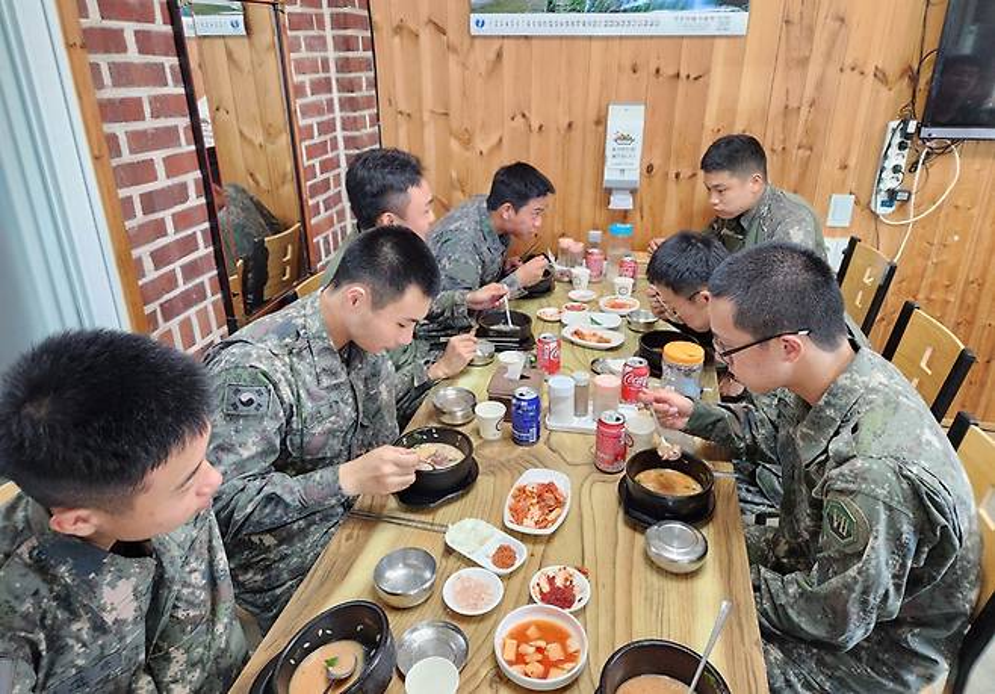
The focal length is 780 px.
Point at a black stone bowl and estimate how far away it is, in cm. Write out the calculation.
Location: (667, 501)
Edge pixels: (625, 478), (712, 496)
Span in pixels = √((712 - 625)² + (496 - 478)²) = 89 px
Real span ≈ 14.8 cm
Depth = focal length × real span / span in pixels = 780 × 14.8 / 89 = 129.7 cm
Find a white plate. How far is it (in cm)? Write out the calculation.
Location: (486, 545)
Edge pixels: (448, 529), (523, 560)
Span in pixels = √((523 - 448)² + (560 - 529)²) = 81 px
Real span ≈ 13.1 cm
Depth = focal length × real span / span in pixels = 780 × 13.1 / 81 = 126.1 cm
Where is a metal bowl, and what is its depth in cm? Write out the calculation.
Location: (433, 644)
Edge pixels: (398, 649), (468, 640)
Span in pixels = √((468 - 398)² + (649 - 640)²) = 71 px
Real span ≈ 9.8 cm
Depth = focal length × real span / span in pixels = 780 × 9.8 / 71 = 107.7 cm
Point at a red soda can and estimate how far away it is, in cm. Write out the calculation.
Location: (610, 442)
Edge pixels: (610, 472), (611, 410)
Span in pixels = √((611 - 610)² + (472 - 410)²) = 62 px
Real span ≈ 11.4 cm
Depth = focal length × real span / span in pixels = 780 × 11.4 / 62 = 143.4 cm
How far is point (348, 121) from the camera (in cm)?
277.5
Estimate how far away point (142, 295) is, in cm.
165.3
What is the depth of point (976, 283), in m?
2.70
